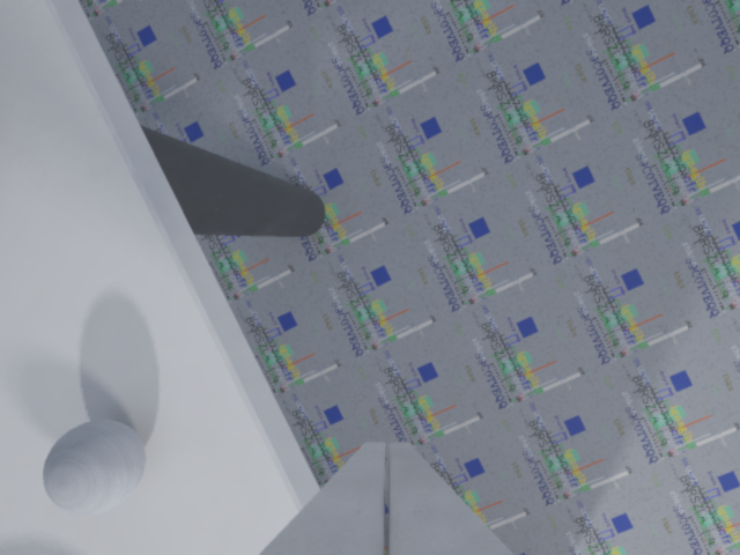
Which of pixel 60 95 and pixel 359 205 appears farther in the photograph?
pixel 359 205

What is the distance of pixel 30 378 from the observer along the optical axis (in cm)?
25.5

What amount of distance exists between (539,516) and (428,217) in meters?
0.584

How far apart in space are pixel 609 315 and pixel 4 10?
2.916 ft

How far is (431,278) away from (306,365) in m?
0.289

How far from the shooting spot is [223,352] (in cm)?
24.2

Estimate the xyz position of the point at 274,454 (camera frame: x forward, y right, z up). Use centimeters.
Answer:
(24.2, -4.5, -8.4)

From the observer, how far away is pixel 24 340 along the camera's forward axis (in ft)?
0.834

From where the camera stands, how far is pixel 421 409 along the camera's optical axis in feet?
3.070

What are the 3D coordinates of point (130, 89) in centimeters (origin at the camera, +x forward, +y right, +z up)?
(97.0, -45.1, 35.5)

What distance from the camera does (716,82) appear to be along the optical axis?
82.4 cm

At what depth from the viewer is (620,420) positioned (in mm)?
886

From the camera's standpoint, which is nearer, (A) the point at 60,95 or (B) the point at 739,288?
(A) the point at 60,95

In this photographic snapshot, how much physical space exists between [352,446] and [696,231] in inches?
28.49

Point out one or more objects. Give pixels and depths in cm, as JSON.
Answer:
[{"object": "ball", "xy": [94, 467], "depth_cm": 21.4}]

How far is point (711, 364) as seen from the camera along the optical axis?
0.857 m

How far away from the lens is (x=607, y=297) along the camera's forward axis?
34.41 inches
